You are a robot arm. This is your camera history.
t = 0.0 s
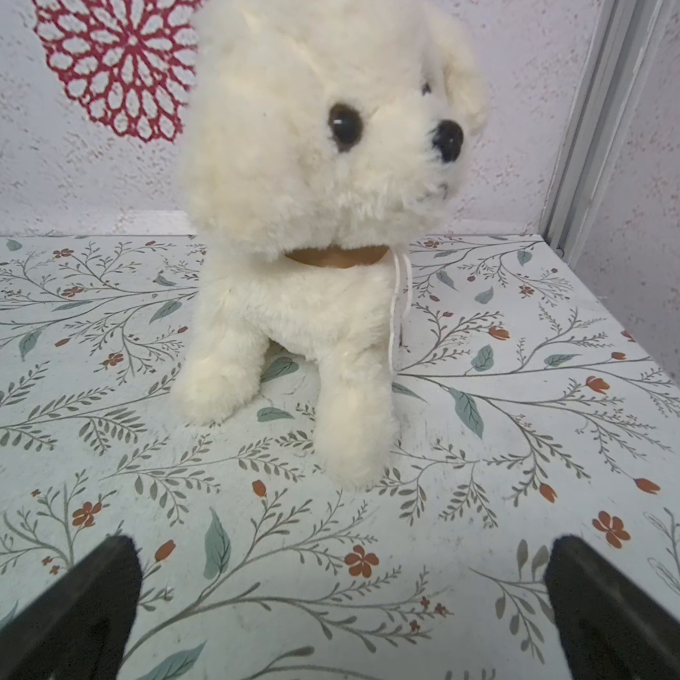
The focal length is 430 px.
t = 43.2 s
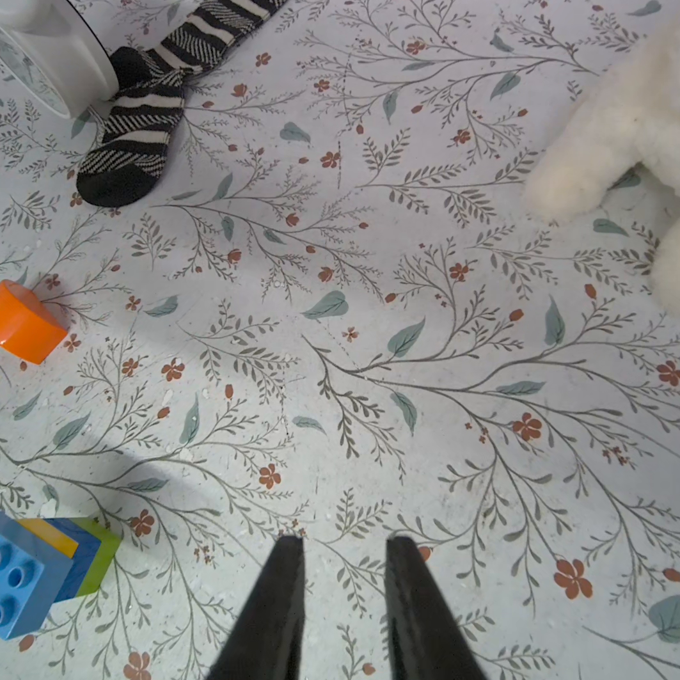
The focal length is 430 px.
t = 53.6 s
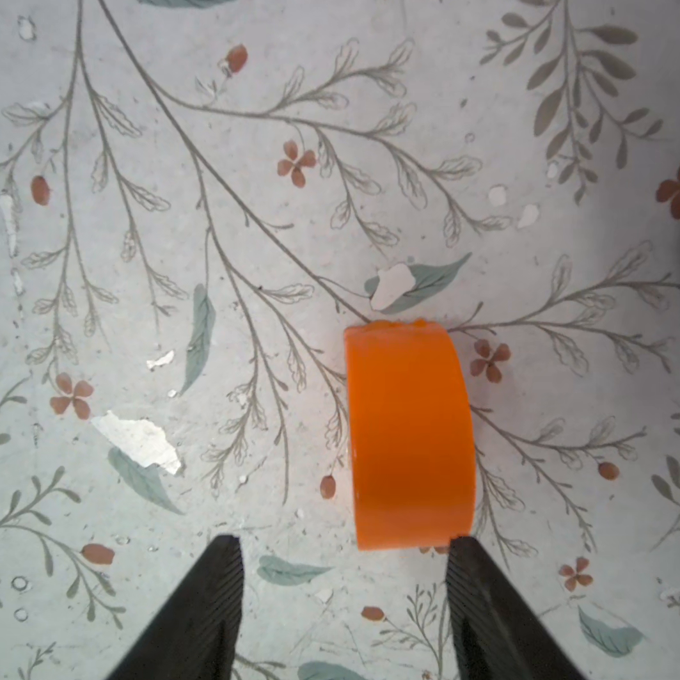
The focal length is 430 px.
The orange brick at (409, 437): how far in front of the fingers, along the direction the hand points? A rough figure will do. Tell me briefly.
Roughly 25 millimeters.
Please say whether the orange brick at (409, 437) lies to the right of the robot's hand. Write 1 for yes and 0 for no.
1
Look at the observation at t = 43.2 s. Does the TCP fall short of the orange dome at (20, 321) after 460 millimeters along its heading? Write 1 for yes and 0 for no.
0
